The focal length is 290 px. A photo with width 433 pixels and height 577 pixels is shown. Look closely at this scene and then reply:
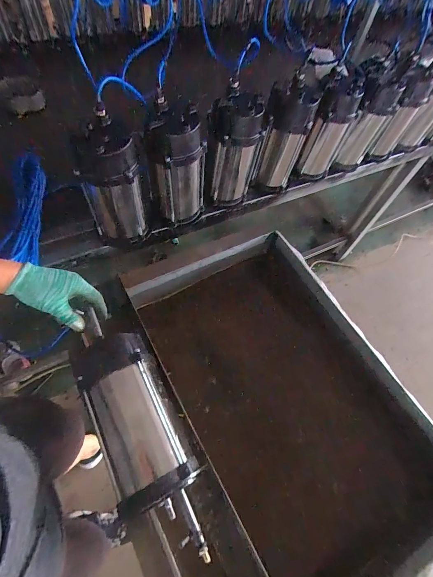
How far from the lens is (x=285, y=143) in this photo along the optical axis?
2.362ft

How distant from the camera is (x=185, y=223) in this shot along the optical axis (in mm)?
748

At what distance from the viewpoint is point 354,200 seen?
64.00 inches

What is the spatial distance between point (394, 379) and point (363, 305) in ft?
3.220

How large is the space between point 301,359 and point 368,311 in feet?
3.178

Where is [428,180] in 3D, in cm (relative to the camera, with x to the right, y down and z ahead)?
(149.1, -75.8, 203.1)

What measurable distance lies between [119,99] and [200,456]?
67.9 cm

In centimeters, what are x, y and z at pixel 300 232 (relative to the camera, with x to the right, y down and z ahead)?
(53.4, -35.6, 182.9)

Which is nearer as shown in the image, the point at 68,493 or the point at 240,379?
the point at 240,379

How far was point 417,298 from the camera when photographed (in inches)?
62.04

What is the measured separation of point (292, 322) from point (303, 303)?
2.30 inches

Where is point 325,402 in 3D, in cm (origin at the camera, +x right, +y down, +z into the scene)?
(26.1, 27.1, 68.8)

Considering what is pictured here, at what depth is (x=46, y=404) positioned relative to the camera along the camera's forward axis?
0.775 meters

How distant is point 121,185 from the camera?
0.551 meters

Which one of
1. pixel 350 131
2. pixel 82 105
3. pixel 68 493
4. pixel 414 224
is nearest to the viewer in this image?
pixel 82 105

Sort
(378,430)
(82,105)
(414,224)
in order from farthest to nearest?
1. (414,224)
2. (378,430)
3. (82,105)

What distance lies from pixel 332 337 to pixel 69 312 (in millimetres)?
581

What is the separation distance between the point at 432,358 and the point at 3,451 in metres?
1.715

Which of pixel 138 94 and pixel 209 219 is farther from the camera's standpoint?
pixel 209 219

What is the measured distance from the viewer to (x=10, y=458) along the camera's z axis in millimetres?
348

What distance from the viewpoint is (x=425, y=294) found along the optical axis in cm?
159.5

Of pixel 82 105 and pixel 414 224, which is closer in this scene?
pixel 82 105

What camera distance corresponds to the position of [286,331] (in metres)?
0.753
